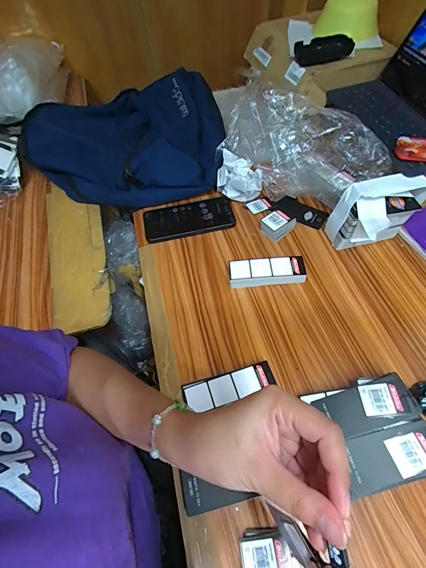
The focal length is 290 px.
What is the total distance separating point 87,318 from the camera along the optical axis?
463 millimetres

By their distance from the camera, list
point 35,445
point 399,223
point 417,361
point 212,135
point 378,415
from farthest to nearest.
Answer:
point 212,135 → point 399,223 → point 417,361 → point 378,415 → point 35,445

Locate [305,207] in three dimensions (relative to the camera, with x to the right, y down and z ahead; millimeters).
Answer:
(183, -151, 572)

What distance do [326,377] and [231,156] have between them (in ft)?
1.39

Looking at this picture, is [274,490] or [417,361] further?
[417,361]

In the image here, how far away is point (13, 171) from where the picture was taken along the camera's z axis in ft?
2.05

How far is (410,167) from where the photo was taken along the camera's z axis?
1.506ft

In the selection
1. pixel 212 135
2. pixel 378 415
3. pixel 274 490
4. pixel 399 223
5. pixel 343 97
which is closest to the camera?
pixel 274 490

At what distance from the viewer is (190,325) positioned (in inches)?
17.73

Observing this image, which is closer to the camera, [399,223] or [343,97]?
[399,223]

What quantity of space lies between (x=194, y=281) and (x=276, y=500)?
36.4 cm

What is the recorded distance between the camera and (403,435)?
0.33 meters

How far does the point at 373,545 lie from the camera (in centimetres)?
30.4

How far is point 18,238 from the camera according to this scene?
57.8 centimetres

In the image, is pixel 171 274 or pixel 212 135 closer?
pixel 171 274

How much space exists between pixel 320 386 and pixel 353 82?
1.949 feet

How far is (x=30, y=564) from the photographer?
17.5cm

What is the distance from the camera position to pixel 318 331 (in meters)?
0.44

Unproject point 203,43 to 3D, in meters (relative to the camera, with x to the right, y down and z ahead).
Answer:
(-0.034, -0.870, 1.049)

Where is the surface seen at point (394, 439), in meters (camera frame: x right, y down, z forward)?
(0.207, 0.177, 0.329)

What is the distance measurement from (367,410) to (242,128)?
0.50 metres

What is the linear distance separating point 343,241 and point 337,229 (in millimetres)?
24

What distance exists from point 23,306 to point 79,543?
0.40 meters
